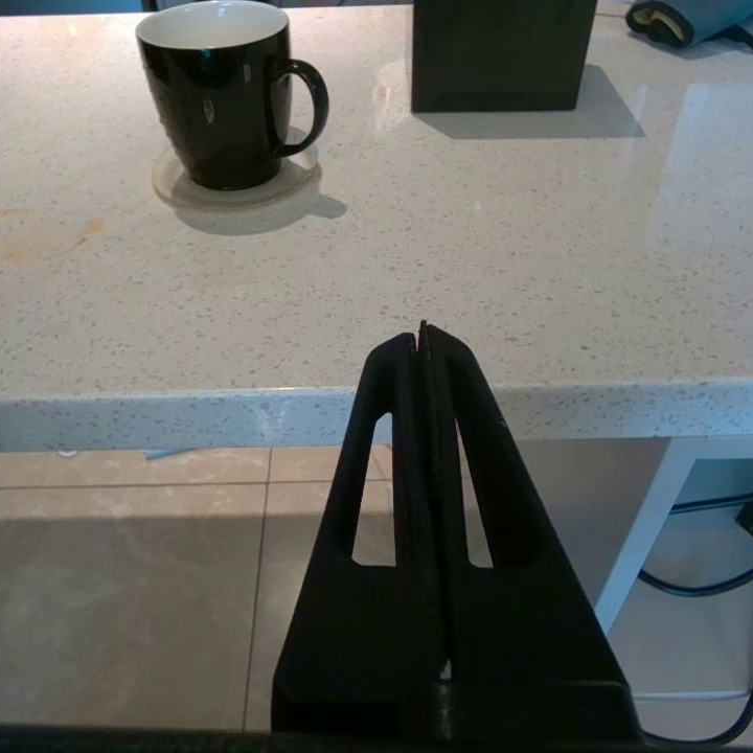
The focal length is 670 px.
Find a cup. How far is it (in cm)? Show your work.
Position in the image: (220, 95)
Endpoints: (159, 115), (307, 64)
Size in the image = √((307 − 159)² + (115 − 64)²) = 157 px
True size ≈ 9.1 cm
Distance = focal length × true size ÷ size in the image = 670 × 9.1 ÷ 157 = 38.8 cm
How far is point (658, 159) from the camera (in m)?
0.41
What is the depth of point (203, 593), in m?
1.13
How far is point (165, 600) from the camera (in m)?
1.12
